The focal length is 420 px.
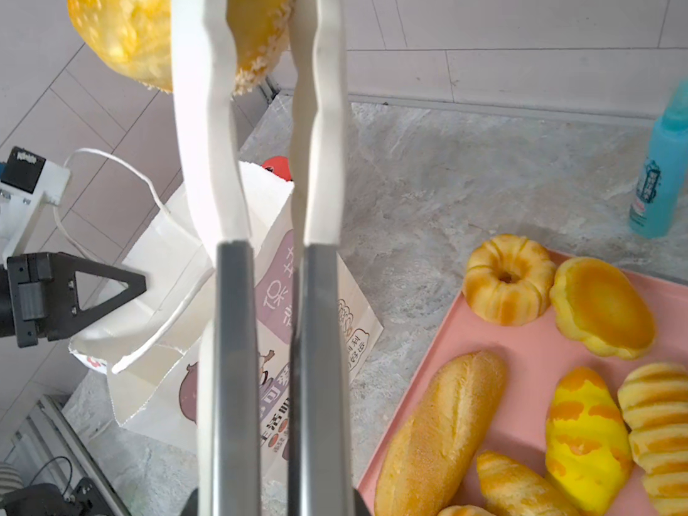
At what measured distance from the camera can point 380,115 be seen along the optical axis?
73.3 cm

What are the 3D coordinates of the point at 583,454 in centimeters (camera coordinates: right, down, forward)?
(19.4, 15.4, 38.5)

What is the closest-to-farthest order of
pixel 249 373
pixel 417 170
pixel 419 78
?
pixel 249 373
pixel 417 170
pixel 419 78

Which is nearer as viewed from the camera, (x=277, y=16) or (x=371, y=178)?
(x=277, y=16)

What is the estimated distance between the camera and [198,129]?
8.0 centimetres

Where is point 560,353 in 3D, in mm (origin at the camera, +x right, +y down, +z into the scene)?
(211, 92, 465)

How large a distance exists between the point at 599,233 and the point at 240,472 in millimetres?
542

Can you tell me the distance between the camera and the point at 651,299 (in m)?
0.46

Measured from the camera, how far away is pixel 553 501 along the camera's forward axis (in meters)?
0.36

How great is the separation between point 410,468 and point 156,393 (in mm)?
247

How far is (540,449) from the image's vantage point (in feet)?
1.41

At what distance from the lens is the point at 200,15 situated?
0.08m

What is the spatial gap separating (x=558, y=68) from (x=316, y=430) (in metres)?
0.64

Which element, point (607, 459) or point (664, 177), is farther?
point (664, 177)

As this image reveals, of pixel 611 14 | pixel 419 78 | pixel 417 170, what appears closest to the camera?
pixel 611 14

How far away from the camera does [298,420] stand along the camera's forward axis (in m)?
0.07

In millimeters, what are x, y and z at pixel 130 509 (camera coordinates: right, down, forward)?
(-297, 326, 535)

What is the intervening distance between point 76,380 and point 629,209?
0.89 m

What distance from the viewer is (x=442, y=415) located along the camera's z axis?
1.378 ft

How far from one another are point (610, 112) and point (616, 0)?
0.448ft

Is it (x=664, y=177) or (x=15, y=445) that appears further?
(x=15, y=445)

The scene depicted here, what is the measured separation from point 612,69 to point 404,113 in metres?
0.26

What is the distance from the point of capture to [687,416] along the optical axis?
370 mm
